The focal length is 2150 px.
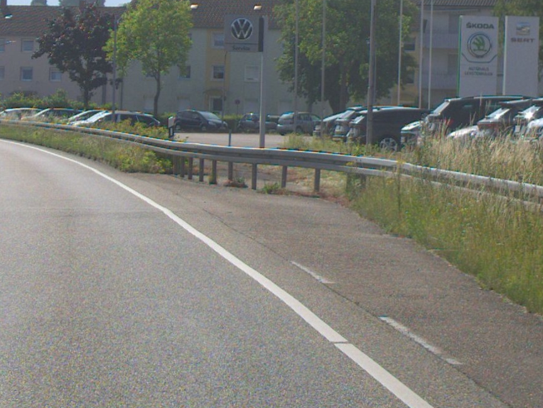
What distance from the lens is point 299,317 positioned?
1621cm

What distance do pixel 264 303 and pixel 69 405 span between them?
631cm

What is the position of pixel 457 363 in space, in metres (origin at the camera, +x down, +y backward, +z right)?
(0.99, -13.55, 1.16)

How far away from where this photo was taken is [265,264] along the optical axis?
72.2 feet

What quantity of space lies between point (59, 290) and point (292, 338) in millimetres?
4235

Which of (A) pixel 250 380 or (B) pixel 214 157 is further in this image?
(B) pixel 214 157

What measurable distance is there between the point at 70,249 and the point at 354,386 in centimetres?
1208

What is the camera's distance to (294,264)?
22017mm

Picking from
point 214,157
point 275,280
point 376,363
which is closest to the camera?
point 376,363

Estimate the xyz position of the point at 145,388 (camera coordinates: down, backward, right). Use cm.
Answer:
(102, -1203, -70)

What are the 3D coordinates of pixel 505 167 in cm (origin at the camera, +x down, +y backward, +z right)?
(-46, -2725, 293)

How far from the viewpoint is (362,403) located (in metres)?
11.5

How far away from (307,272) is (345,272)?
1.20 ft

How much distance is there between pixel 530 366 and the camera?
13603 mm

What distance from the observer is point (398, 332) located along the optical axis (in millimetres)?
15410

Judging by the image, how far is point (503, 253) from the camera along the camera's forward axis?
2170cm

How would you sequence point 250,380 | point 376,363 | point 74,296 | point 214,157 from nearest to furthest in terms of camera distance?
1. point 250,380
2. point 376,363
3. point 74,296
4. point 214,157

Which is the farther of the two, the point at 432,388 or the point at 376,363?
the point at 376,363

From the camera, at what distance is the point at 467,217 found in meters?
25.4

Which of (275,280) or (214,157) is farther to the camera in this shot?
(214,157)

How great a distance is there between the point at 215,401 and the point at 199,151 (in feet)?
119

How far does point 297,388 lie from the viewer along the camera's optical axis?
12.2m

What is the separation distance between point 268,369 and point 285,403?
145 cm
